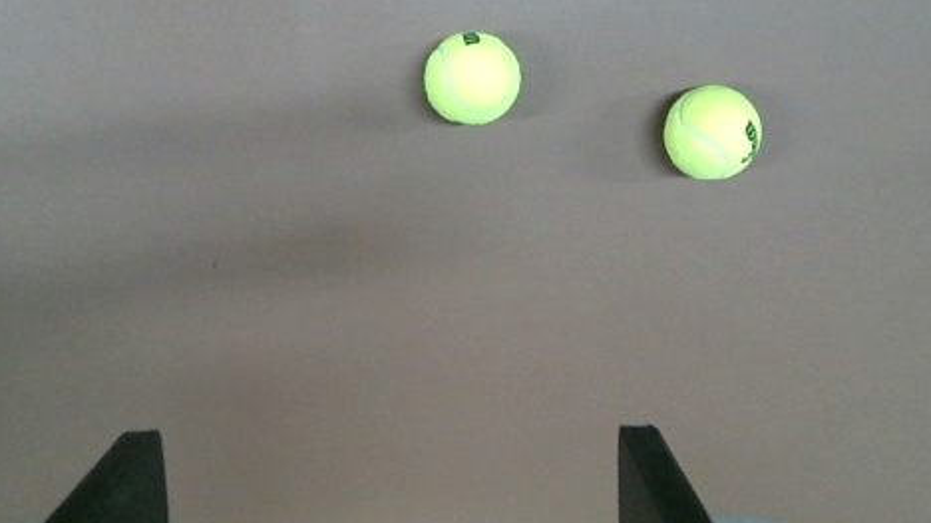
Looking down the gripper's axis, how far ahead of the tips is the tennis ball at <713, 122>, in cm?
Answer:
37.6 cm
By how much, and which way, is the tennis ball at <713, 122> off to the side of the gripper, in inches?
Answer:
right by 8.0 in
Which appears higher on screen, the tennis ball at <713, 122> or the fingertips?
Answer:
the tennis ball at <713, 122>
